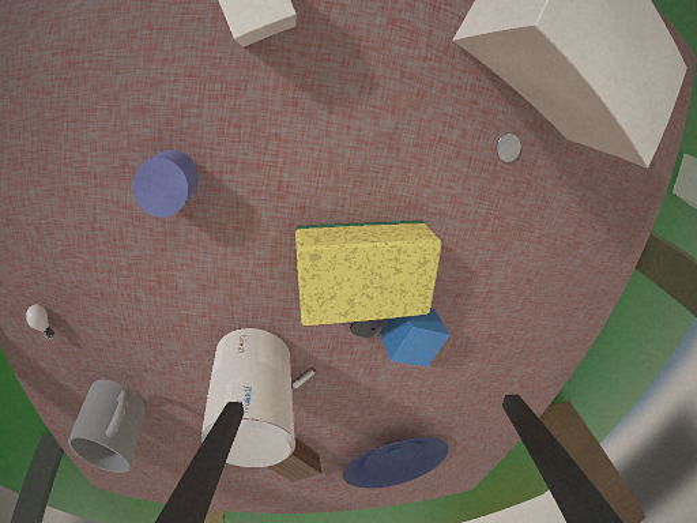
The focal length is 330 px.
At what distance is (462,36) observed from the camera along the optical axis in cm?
19.2

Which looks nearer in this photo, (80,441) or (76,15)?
(76,15)

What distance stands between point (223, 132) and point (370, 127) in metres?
0.107

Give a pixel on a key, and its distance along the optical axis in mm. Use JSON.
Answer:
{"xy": [365, 327], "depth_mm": 318}

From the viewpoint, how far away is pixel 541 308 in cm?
36.0

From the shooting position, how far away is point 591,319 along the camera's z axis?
399mm

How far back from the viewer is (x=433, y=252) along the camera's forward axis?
0.800 ft

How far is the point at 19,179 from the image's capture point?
0.187 meters

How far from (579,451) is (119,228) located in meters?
2.777

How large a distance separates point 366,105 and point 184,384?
33.4cm

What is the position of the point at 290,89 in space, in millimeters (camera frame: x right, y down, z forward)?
(-40, -120, 209)

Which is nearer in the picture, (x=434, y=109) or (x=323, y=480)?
(x=434, y=109)

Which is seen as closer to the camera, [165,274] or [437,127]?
[437,127]

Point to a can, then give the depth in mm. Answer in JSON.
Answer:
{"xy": [262, 392], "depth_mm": 234}

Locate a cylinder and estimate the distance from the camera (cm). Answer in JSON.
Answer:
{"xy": [165, 183], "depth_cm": 19.7}

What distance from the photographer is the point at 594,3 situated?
4.46 inches

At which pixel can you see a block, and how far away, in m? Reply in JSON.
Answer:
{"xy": [414, 338], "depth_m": 0.282}

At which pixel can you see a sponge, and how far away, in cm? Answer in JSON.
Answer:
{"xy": [365, 270], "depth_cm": 24.1}

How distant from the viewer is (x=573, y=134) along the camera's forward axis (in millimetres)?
232

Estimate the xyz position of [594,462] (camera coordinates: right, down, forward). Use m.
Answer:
(1.774, 1.450, 1.638)

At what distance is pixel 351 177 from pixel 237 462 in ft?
0.813

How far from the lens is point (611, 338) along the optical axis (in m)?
1.914

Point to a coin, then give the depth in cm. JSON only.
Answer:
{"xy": [508, 147], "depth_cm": 25.3}
